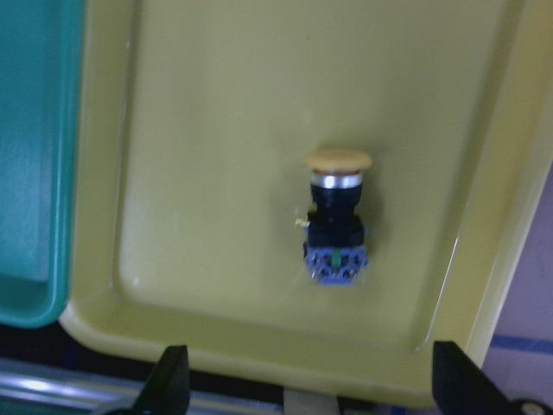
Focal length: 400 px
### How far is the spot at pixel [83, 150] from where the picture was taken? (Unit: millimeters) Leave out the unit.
224

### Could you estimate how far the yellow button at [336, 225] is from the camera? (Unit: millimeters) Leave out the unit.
229

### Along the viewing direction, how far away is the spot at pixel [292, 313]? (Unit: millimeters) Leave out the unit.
274

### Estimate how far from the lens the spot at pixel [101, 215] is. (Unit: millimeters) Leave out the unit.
248

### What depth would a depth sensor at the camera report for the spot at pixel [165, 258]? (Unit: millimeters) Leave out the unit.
273

